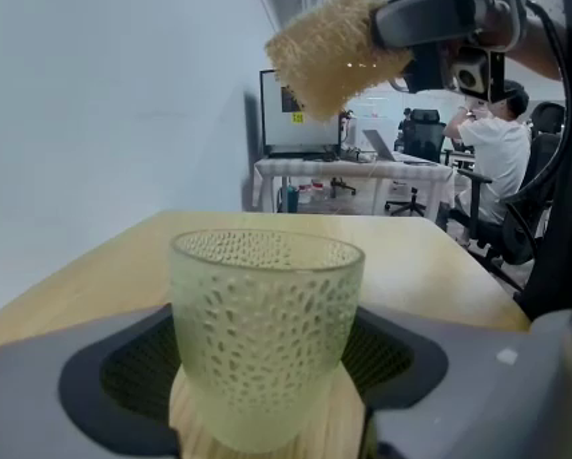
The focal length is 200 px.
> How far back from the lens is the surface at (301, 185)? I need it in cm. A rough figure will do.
258cm
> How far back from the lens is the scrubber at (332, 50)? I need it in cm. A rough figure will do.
8cm
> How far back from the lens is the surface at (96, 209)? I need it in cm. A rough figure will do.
27cm
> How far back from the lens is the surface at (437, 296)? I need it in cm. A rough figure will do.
20cm
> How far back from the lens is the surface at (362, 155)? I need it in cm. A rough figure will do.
100cm
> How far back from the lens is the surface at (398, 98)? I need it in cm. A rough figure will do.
330cm
